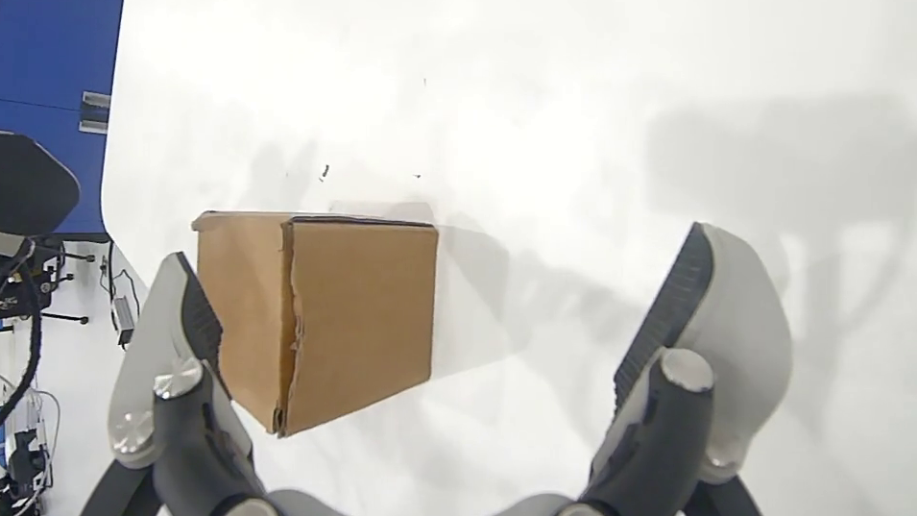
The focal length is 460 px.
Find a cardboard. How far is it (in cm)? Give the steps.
Pixel: (325, 306)
Edges: (311, 426), (315, 215)
Apparent size = √((315 − 311)² + (426 − 215)²) = 211 px
Real size ≈ 8.1 cm
Depth = focal length × real size / apparent size = 460 × 8.1 / 211 = 17.7 cm
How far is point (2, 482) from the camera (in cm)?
388.6
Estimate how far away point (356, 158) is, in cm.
26.1
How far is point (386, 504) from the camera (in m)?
0.245
